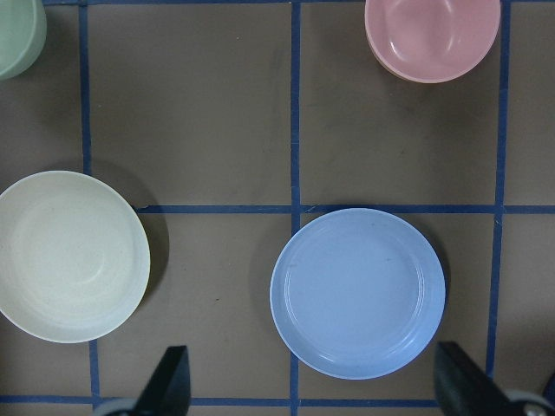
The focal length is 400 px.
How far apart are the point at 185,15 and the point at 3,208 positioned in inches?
12.07

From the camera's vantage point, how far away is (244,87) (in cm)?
46.6

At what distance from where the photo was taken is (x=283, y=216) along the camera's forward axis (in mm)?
478

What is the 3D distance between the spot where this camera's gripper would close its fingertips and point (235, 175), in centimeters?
33.6

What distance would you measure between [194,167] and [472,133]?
32.7 centimetres

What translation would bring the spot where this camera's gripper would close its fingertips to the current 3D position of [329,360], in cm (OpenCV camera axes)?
(4.5, 12.6, 32.2)

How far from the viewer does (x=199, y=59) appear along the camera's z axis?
464 millimetres

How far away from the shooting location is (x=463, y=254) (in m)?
0.478

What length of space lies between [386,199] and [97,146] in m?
0.348

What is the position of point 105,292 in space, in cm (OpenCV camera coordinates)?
(-21.3, 10.5, 48.1)

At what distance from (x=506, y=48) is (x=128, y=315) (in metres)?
0.533

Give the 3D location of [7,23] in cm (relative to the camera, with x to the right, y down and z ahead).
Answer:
(-31.6, -20.8, 45.5)

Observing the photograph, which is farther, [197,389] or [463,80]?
[197,389]

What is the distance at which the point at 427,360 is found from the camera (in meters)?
0.490

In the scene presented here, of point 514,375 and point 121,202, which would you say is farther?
point 514,375

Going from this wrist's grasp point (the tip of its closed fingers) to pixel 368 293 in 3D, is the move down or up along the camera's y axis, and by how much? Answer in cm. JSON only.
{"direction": "down", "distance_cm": 4.6}

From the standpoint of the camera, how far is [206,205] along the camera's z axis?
478mm

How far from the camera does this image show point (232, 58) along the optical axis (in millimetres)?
463

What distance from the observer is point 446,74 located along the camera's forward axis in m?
0.420

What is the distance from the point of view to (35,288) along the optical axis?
482 mm

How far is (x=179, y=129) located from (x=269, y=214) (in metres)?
0.145

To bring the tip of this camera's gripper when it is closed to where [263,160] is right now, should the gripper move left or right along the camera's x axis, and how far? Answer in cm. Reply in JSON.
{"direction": "left", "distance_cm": 3.4}

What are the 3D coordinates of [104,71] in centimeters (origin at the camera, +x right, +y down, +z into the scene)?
(-20.8, -15.7, 46.7)

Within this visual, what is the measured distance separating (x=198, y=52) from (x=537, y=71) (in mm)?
392
